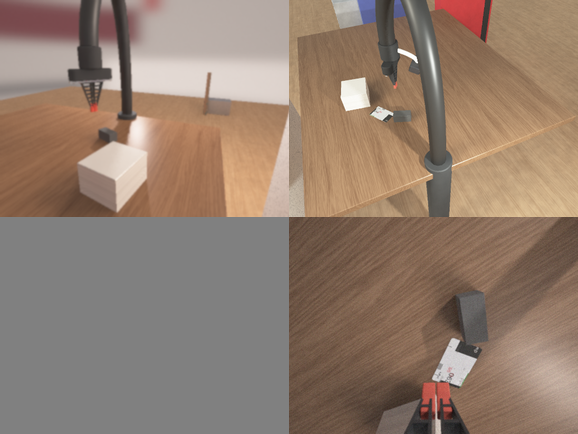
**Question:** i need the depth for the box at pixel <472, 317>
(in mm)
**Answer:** 178 millimeters

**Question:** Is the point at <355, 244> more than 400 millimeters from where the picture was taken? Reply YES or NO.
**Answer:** NO

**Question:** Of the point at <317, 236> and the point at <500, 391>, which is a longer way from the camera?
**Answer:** The point at <500, 391>

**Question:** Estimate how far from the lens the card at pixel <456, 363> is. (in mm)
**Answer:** 238 millimeters

